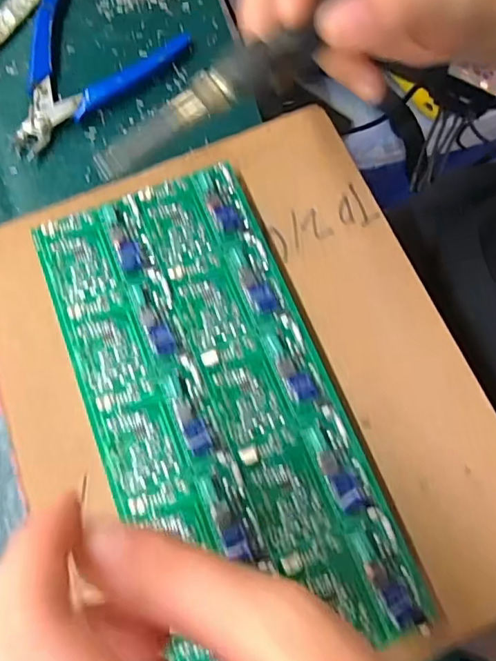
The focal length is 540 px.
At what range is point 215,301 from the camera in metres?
0.26

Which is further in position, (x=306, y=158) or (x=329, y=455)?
(x=306, y=158)

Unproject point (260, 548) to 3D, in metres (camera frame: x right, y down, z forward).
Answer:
(0.005, 0.088, 0.239)

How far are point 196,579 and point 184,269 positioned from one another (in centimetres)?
15.2

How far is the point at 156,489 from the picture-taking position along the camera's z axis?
24.4cm

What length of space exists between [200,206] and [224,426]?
10.8cm

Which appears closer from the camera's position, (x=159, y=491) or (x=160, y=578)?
(x=160, y=578)

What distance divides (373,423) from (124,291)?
0.14 metres

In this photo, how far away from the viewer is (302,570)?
238mm

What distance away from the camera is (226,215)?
10.31 inches

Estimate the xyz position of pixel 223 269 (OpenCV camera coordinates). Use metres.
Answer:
(-0.012, -0.031, 0.263)

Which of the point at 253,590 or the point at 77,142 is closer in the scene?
the point at 253,590

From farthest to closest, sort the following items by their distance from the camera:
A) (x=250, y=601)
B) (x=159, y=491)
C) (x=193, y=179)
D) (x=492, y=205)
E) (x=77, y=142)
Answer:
(x=492, y=205)
(x=77, y=142)
(x=193, y=179)
(x=159, y=491)
(x=250, y=601)

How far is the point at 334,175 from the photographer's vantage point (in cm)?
28.4

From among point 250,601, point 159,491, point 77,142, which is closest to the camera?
point 250,601

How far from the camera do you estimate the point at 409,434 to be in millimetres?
264

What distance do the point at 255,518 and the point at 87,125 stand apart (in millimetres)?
236

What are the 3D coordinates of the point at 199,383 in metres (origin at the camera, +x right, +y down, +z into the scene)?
(-0.022, 0.023, 0.252)

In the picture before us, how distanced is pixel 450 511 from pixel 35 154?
0.29 metres

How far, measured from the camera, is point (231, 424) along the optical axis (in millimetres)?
249

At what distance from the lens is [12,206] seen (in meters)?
0.30

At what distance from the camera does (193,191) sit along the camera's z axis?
0.27 meters

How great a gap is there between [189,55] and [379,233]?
0.17m
